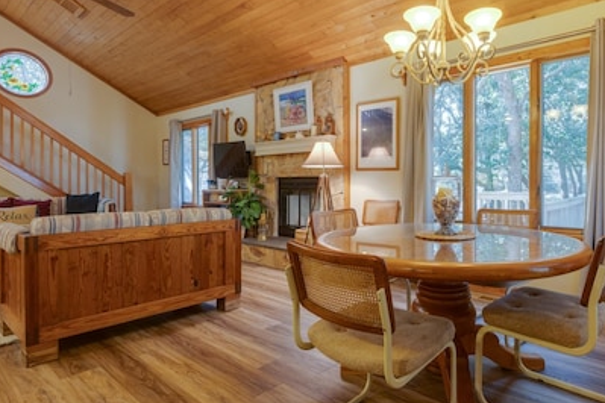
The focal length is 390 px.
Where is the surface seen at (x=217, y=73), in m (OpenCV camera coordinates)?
(-1.18, -1.92, 5.98)

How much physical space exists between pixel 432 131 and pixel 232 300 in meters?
2.46

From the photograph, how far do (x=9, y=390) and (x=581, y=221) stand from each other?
3.89m

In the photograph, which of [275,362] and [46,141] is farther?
[46,141]

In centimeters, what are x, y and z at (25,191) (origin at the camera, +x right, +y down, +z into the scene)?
(-372, -16, 614)

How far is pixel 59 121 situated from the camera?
7369 mm

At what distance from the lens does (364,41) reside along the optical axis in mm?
4136

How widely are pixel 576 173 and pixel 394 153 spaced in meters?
1.85

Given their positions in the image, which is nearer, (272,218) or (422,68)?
(422,68)

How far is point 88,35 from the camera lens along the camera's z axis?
20.9 ft

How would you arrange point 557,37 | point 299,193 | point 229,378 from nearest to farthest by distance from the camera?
point 229,378
point 557,37
point 299,193

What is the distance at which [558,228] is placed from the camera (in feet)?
9.82

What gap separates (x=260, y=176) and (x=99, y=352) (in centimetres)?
362

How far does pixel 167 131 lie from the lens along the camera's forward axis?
8.09 metres

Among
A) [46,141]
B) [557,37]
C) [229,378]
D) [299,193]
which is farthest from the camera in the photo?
[46,141]

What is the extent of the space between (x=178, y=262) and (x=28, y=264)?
2.88ft

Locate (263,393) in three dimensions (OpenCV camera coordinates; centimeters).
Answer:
(-17, 98, 209)

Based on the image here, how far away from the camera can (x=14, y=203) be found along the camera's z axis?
5761 millimetres

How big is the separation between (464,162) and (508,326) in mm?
2375

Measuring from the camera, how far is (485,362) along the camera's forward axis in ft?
7.19

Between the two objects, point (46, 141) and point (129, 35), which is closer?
point (129, 35)

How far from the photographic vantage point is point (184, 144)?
7.79m

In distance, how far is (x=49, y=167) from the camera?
686 centimetres
